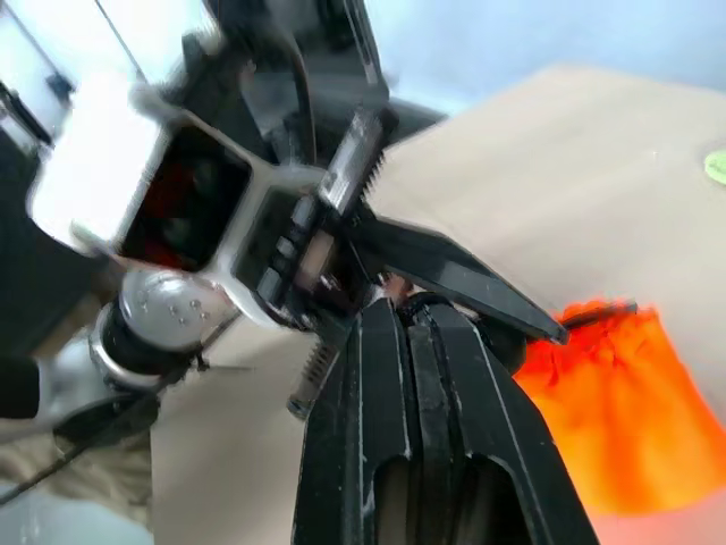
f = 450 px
(1) So how much further back is pixel [207, 214] than pixel [123, 175], then? In millimetres, please.
Solution: 33 millimeters
(2) Which of pixel [124, 134] and pixel [120, 419] is at the front, depth-wise?
Solution: pixel [124, 134]
(3) Compare the depth of pixel [103, 126] and pixel [695, 182]. Which is farther?
Solution: pixel [695, 182]
